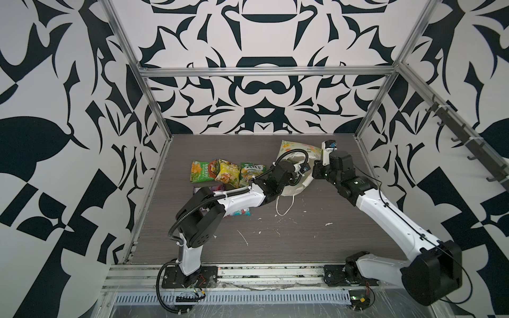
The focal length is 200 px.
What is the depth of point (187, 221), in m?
0.490
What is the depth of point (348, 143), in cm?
122.8
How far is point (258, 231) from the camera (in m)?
0.866
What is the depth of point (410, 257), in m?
0.440
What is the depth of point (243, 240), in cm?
84.5
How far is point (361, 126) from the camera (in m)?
1.211
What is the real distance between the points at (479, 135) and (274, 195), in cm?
64.3
